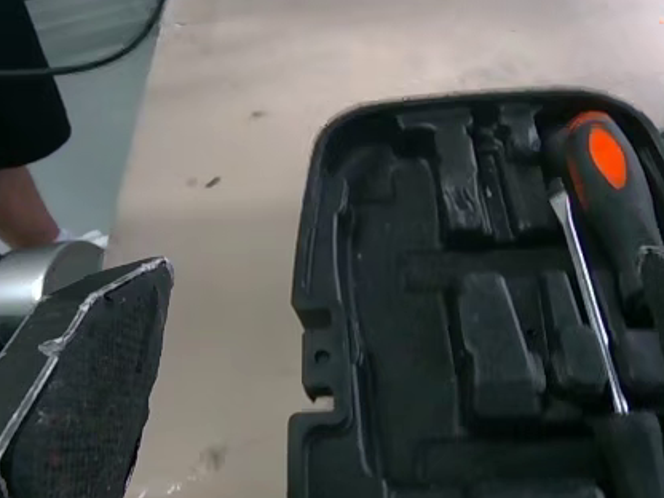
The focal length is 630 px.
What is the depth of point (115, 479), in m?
0.076
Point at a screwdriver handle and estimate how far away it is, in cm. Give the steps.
Pixel: (602, 163)
Edges: (587, 221), (651, 191)
Size in pixels = √((651 − 587)² + (221 − 191)²) = 71 px
True size ≈ 2.5 cm
Distance from the camera = focal length × true size ÷ size in pixels = 630 × 2.5 ÷ 71 = 22.2 cm
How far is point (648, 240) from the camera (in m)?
0.213
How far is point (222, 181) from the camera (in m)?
0.285
